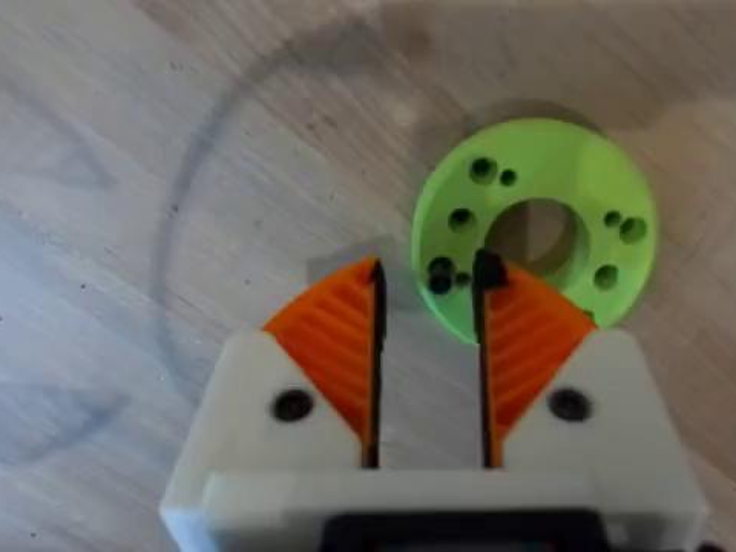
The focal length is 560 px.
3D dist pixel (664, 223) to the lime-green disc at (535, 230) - 6cm.
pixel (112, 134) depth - 22cm.
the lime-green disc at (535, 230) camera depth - 21cm.
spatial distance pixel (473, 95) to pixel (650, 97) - 7cm.
